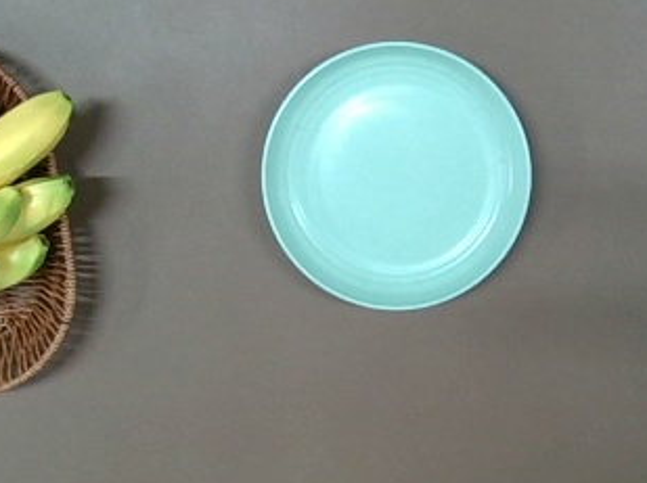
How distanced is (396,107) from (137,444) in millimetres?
349

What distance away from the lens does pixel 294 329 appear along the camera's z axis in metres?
0.65

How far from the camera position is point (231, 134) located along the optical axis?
626 millimetres

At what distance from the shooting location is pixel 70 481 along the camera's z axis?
697 mm

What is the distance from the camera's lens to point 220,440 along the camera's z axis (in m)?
0.68

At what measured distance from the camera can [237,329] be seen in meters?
0.66

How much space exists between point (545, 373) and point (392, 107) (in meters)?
0.24

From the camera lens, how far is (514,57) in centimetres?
59.2

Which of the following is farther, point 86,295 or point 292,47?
point 86,295

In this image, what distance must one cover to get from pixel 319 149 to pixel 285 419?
222 mm

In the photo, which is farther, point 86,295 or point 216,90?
point 86,295

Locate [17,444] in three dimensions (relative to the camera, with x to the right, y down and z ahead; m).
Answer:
(-0.255, 0.170, 0.696)

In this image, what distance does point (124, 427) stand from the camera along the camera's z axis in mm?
682

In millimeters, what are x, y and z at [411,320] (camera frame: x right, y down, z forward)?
(70, 63, 637)

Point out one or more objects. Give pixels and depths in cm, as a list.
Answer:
- plate [396,176]: 61.1 cm

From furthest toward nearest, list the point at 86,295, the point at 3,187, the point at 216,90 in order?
the point at 86,295, the point at 216,90, the point at 3,187

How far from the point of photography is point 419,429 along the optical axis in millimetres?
654

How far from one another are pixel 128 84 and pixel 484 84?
0.27 metres
